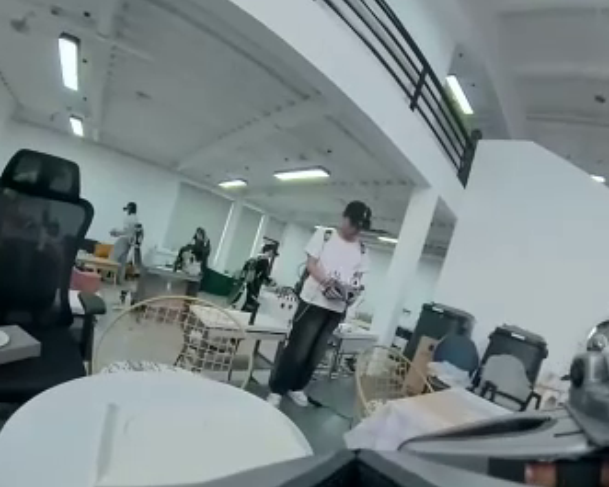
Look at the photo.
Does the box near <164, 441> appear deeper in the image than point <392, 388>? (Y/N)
N

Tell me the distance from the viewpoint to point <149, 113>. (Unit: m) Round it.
3.96 m

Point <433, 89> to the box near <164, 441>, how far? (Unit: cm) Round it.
392 cm

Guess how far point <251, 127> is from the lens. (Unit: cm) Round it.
360 cm

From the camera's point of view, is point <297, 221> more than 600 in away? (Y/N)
N

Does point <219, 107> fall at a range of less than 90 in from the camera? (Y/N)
N

